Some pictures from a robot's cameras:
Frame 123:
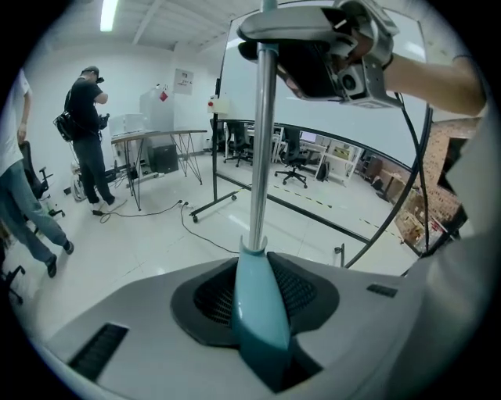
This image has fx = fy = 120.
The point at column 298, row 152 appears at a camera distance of 5.6 feet.
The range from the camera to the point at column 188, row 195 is 4.3 feet.
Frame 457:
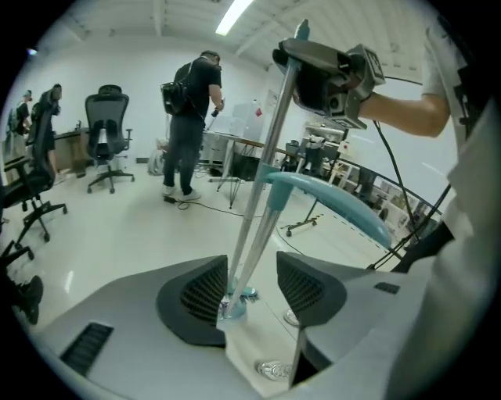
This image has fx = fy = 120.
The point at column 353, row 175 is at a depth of 8.8 feet.
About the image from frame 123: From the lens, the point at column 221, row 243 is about 2.8 feet away.
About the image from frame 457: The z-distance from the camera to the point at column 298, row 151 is 9.8 feet.
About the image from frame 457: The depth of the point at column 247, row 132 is 7.1 feet.
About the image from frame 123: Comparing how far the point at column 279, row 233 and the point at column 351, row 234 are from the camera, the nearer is the point at column 351, row 234.
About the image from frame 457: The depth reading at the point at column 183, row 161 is 3.4 feet.
